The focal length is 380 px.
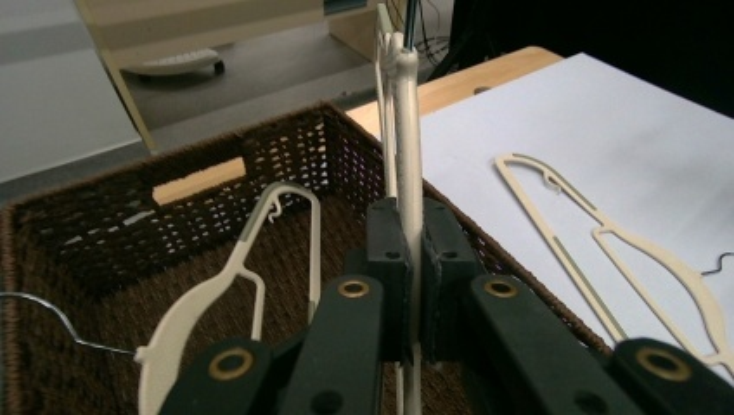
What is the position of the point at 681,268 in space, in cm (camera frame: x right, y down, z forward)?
(32.2, 6.3, 38.3)

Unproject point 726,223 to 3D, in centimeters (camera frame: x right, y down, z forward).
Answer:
(41.5, 1.9, 43.2)

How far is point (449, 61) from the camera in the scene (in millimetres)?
1656

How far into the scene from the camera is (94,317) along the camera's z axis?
306 mm

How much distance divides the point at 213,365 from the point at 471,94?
2.163 ft

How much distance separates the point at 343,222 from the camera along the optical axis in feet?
1.321

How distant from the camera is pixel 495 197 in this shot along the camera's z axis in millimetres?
447

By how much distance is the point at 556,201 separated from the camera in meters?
0.447

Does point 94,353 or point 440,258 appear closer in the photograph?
point 440,258

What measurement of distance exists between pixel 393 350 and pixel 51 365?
231 millimetres

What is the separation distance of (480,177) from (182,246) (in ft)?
1.136

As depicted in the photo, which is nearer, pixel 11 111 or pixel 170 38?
pixel 11 111

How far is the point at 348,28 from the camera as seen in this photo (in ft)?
6.635

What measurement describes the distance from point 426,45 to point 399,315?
2.150 metres

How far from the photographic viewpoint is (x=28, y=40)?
1.001 meters

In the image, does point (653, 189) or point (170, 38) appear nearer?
point (653, 189)

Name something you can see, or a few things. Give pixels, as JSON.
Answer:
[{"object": "cream hanger", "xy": [407, 130]}]

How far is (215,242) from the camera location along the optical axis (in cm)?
37.3
